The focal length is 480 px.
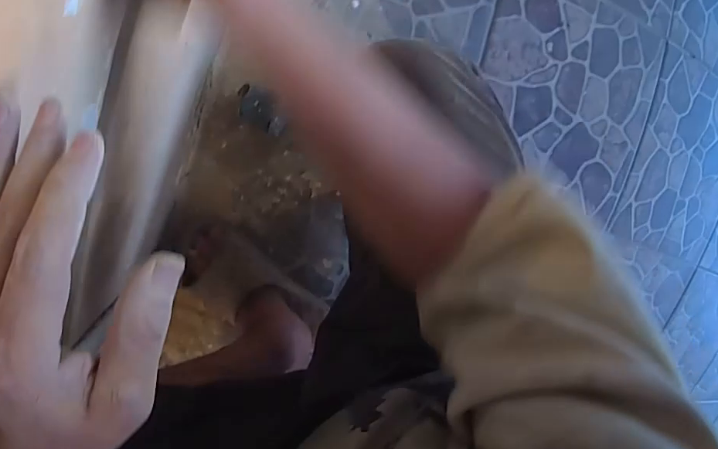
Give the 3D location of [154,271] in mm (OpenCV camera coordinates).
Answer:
(-69, 18, 153)

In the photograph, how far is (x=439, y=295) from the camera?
10.11 inches

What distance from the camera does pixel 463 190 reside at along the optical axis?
0.25 m

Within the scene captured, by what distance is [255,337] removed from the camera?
0.57 metres

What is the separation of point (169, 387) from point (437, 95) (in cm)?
33.1

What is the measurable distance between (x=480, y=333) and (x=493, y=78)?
41.6 cm

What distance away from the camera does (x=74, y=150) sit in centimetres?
12.7

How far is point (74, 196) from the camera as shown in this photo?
125 millimetres

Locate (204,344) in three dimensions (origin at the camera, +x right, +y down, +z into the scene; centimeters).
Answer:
(-21.9, 18.6, 67.2)

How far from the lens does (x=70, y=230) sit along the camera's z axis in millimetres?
124

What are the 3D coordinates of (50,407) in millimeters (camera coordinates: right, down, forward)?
(-95, 68, 126)

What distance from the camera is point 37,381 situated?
0.12 metres

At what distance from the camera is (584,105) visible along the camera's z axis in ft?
1.92

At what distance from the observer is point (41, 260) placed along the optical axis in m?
0.12
